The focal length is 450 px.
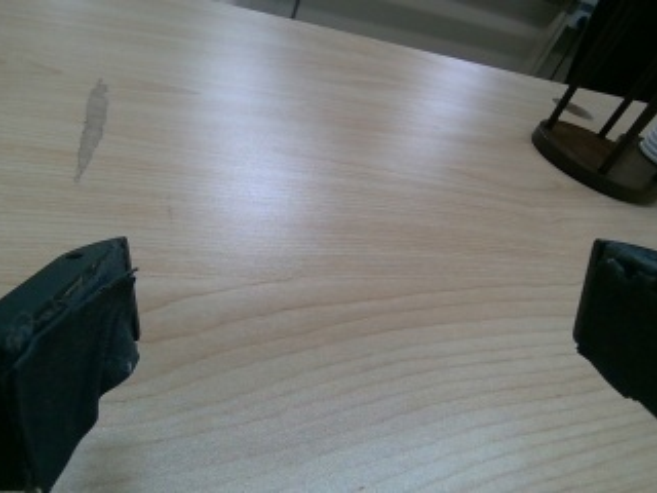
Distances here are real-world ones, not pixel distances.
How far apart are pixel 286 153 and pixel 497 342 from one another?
14.0 cm

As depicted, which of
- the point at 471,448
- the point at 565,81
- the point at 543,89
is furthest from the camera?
the point at 565,81

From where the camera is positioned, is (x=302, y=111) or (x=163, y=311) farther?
(x=302, y=111)

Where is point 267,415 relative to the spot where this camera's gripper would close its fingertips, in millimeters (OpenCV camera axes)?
(-23, 47, 15)

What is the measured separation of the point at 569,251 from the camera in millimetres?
255

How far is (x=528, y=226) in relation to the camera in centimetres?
26.2

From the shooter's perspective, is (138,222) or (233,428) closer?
(233,428)

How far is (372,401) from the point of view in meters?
0.141

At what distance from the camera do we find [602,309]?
0.084m

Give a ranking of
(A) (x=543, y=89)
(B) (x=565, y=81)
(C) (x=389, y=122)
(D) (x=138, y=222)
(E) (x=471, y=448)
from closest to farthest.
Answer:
(E) (x=471, y=448), (D) (x=138, y=222), (C) (x=389, y=122), (A) (x=543, y=89), (B) (x=565, y=81)

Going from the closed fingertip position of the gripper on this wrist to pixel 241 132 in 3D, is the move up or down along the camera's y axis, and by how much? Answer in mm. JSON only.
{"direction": "up", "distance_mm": 64}

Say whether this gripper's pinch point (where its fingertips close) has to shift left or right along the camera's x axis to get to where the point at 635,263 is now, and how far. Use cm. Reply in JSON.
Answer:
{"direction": "right", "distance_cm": 4.6}

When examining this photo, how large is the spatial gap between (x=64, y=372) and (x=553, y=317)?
0.199 meters

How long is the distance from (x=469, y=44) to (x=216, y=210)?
5.850 feet

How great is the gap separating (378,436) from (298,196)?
0.117 meters

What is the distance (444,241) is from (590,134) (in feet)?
0.874

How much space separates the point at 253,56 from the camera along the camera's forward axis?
32.9cm

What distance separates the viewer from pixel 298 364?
143 mm

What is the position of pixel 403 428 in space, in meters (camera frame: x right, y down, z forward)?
(0.023, 0.056, 0.138)

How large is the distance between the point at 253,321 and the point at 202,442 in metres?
0.044

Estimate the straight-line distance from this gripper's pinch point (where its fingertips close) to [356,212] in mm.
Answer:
107

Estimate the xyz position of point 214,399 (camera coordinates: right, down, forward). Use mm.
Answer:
(-33, 44, 125)

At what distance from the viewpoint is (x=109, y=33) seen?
0.282 meters

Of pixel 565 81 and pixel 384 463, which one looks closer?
pixel 384 463

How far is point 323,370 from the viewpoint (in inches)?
5.67

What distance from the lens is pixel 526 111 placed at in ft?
1.447

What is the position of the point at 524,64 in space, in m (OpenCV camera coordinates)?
(0.788, -0.733, 1.823)
